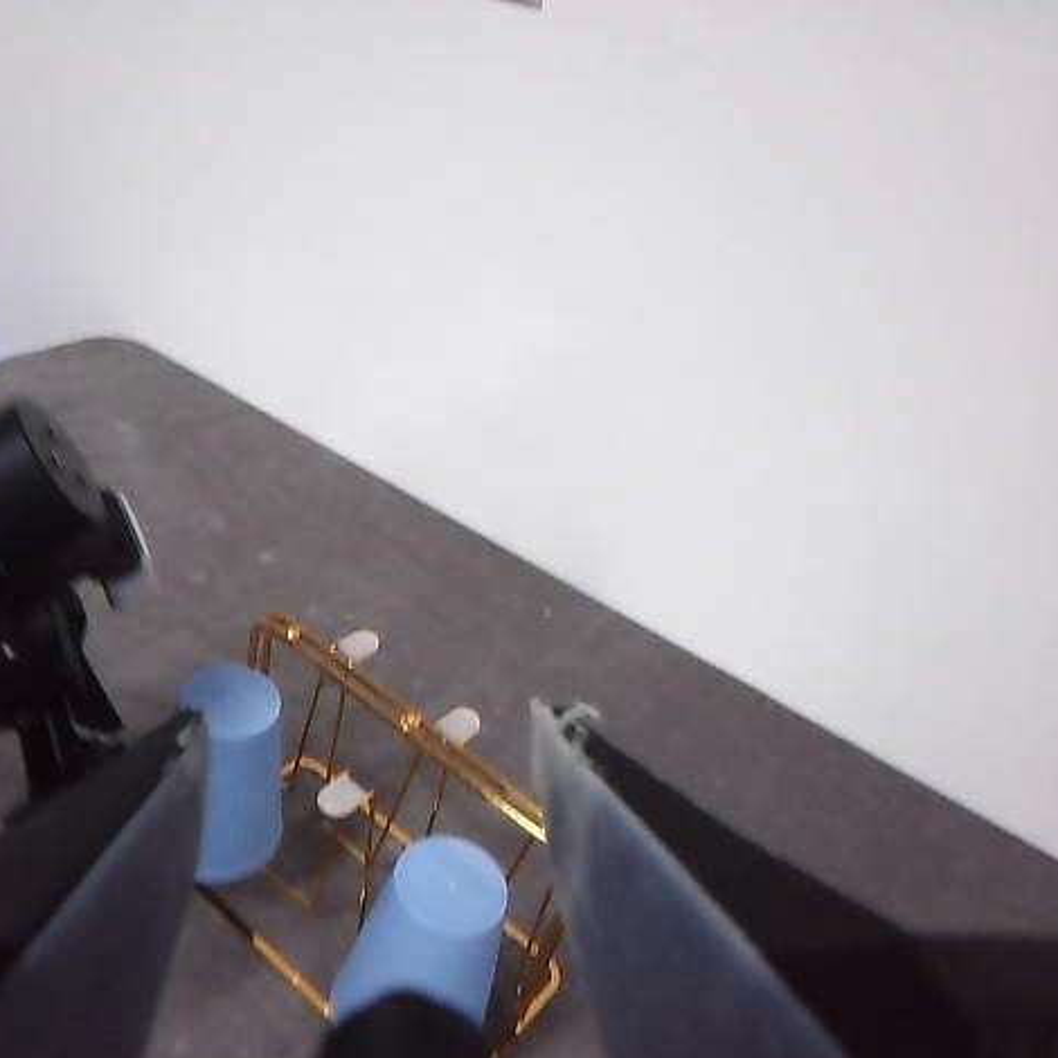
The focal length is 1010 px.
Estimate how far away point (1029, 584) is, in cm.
73.5
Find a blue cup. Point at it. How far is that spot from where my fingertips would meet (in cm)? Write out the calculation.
Where the fingertips would meet: pixel (390, 733), depth ≈ 13.4 cm
Blue cup: pixel (235, 698), depth ≈ 55.4 cm
Forward = object depth - fingertip depth = 55.4 - 13.4 = 42.0 cm
Right of the fingertips ≈ -8.5 cm
Down from the fingertips ≈ 6.3 cm
Distance = √(forward² + right² + down²) = √(42.0² + (-8.5)² + 6.3²) = 43.3 cm
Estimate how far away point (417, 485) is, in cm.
103.2
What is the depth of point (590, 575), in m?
0.952
